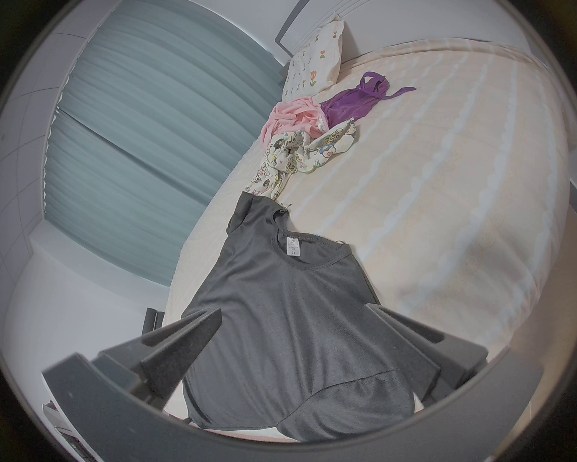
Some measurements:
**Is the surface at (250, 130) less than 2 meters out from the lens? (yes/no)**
yes

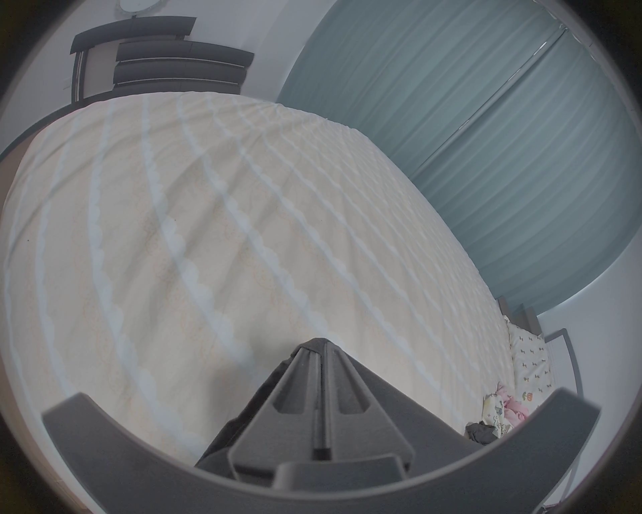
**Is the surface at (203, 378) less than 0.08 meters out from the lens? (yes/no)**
no

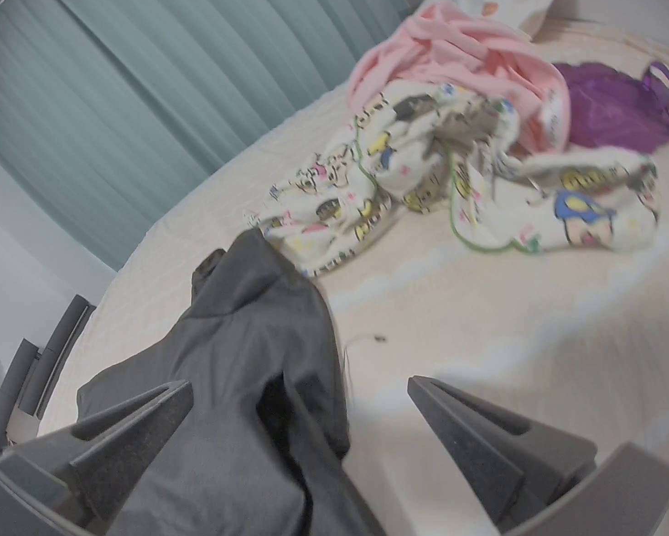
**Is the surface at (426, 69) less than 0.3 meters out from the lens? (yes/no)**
yes

